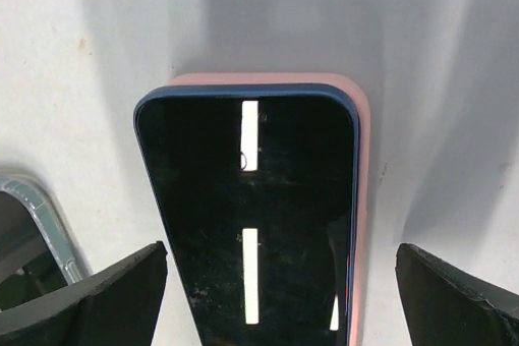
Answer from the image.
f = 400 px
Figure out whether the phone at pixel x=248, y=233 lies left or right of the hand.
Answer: Left
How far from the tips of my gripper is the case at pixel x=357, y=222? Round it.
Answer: 3 centimeters
